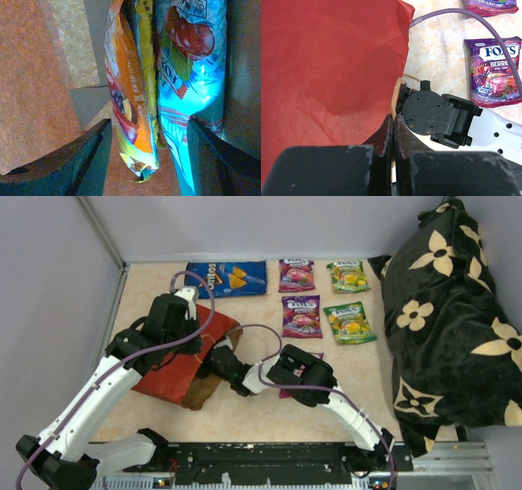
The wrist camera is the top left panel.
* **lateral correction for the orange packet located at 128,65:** left
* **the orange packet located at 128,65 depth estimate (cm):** 14
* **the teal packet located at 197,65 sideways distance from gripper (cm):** right 2
